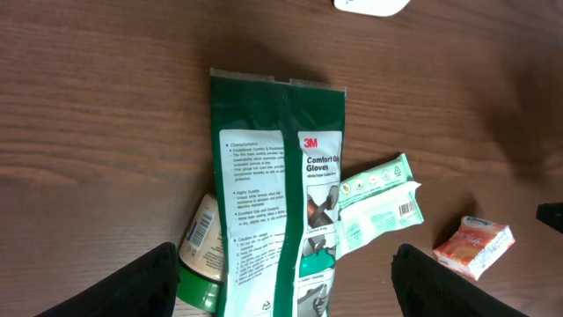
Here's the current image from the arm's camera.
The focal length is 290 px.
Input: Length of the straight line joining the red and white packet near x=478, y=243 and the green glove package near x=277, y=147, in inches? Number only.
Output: 10.5
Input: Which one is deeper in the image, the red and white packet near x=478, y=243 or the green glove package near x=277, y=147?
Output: red and white packet
